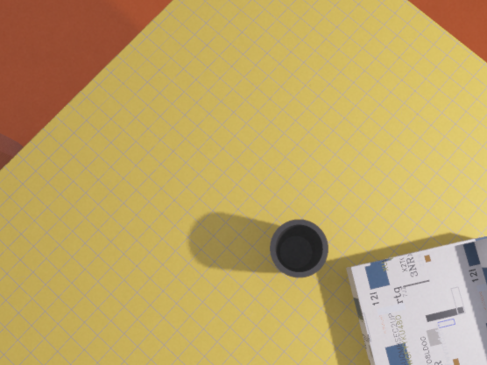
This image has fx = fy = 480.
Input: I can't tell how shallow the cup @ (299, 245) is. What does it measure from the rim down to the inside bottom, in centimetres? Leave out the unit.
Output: 7
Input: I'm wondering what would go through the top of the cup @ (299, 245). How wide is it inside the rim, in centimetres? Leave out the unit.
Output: 4
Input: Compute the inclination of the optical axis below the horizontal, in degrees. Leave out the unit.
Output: 78
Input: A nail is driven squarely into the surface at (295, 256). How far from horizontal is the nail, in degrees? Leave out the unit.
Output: 90
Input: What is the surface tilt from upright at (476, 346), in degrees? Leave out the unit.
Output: 90
